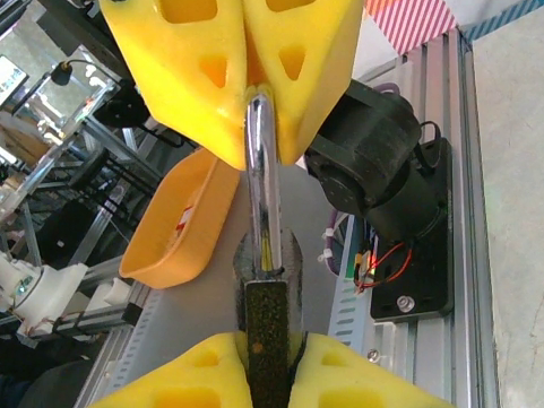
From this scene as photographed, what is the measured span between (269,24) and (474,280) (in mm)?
323

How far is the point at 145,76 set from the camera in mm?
87

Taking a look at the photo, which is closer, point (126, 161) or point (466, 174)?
point (466, 174)

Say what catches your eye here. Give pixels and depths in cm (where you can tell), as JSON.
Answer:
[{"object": "black padlock", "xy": [267, 315], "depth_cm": 7.3}, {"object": "orange bin", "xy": [178, 224]}, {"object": "silver shackle", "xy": [262, 179], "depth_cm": 7.4}]

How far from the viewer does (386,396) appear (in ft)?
0.224

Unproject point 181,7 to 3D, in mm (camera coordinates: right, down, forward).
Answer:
(-17, -38, 84)

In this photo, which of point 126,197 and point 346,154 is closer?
point 346,154

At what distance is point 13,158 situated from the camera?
3.527 m

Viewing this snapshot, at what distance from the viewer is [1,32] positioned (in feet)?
11.365

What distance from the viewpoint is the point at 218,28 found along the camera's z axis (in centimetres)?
7.9

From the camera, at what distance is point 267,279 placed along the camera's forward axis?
72mm

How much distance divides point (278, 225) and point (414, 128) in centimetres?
28.8

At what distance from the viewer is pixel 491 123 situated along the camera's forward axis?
43.7 centimetres

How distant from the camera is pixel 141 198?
3.305 m

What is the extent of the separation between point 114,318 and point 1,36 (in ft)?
11.938

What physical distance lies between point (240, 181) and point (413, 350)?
0.448 meters

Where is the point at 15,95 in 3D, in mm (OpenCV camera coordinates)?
(-1971, -834, 3329)

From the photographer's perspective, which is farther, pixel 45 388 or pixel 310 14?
pixel 45 388
